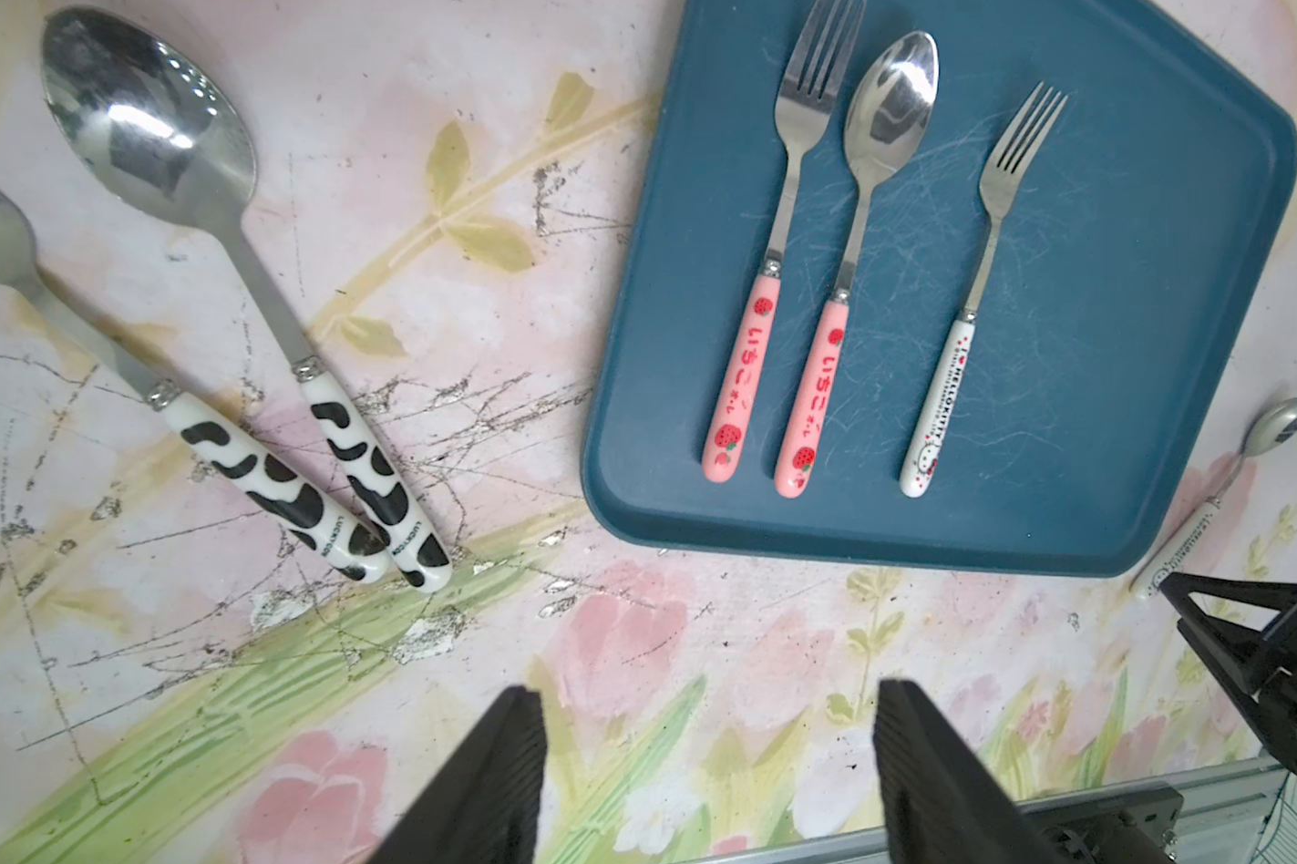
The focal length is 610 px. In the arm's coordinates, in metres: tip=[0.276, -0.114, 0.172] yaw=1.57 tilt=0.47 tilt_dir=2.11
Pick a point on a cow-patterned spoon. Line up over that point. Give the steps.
Cow-patterned spoon: pixel (147, 118)
Going straight down, the gripper lands at: (549, 421)
Gap right in the picture ≈ -0.097 m
Gap up in the picture ≈ 0.095 m
Picture right, in the arm's axes = (cos(yaw), sin(yaw)) = (cos(1.57), sin(1.57)) = (0.001, 1.000)
Picture up, in the arm's axes = (-sin(yaw), cos(yaw)) = (-1.000, 0.001)
Move = gap right × picture right + gap up × picture up = -0.097 × (0.001, 1.000) + 0.095 × (-1.000, 0.001) = (-0.095, -0.097) m
Target = tip + move = (0.276, -0.114) + (-0.095, -0.097) = (0.181, -0.211) m
Length of the move = √((-0.095)² + (-0.097)²) = 0.136 m
Already lined up (within 0.02 m)? 0.136 ≥ 0.02, so no
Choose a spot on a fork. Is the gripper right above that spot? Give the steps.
Fork: pixel (815, 72)
Going straight down, the gripper lands at: (549, 421)
Gap right in the picture ≈ 0.103 m
Gap up in the picture ≈ 0.121 m
Picture right, in the arm's axes = (cos(yaw), sin(yaw)) = (cos(1.57), sin(1.57)) = (0.001, 1.000)
Picture up, in the arm's axes = (-sin(yaw), cos(yaw)) = (-1.000, 0.001)
Move = gap right × picture right + gap up × picture up = 0.103 × (0.001, 1.000) + 0.121 × (-1.000, 0.001) = (-0.121, 0.103) m
Target = tip + move = (0.276, -0.114) + (-0.121, 0.103) = (0.155, -0.011) m
Length of the move = √((-0.121)² + 0.103²) = 0.159 m
Lined up (within 0.02 m)? 0.159 ≥ 0.02, so no
